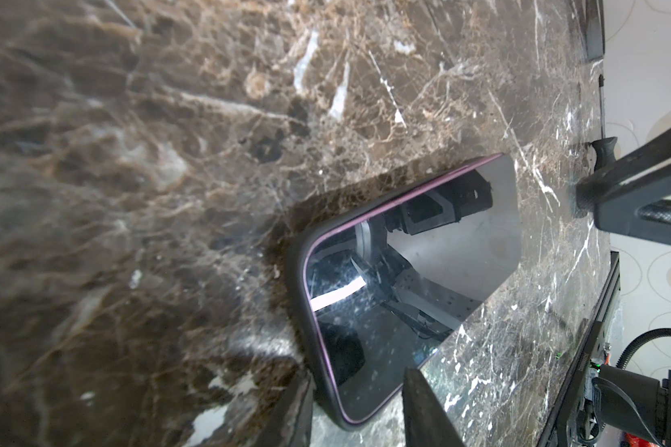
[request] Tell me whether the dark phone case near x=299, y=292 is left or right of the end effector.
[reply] left
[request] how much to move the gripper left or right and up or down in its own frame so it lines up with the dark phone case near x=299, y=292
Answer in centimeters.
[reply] left by 1.7 / up by 3.4
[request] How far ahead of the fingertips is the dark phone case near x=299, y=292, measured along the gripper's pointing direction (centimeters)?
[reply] 0.7
